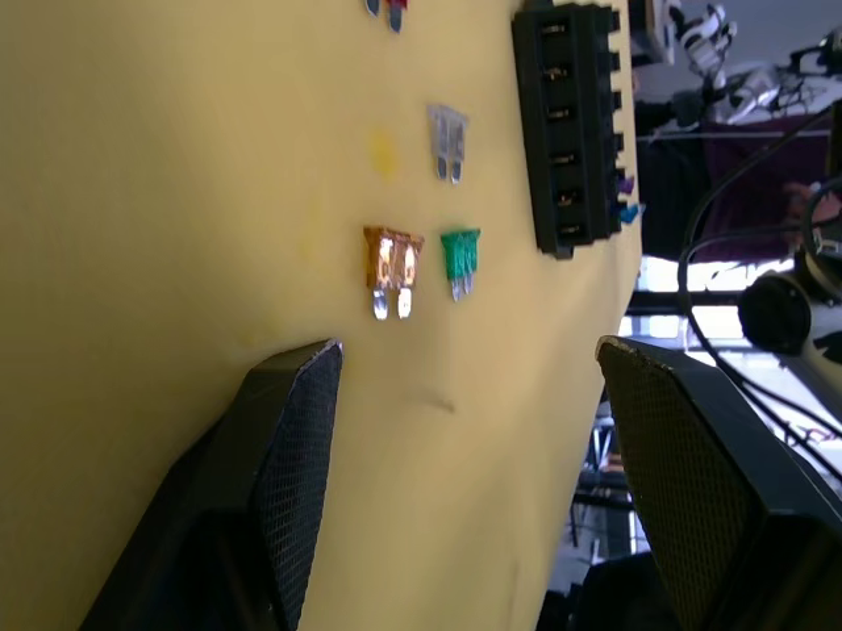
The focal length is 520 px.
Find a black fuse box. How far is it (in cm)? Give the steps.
Location: (566, 62)
Edge pixels: (524, 131), (614, 128)
Apparent size = √((614 − 524)² + (131 − 128)²) = 90 px
True size ≈ 3.7 cm
Depth = focal length × true size ÷ apparent size = 520 × 3.7 ÷ 90 = 21.4 cm
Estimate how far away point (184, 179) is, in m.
0.07
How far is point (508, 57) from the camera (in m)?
0.19
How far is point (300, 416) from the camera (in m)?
0.07
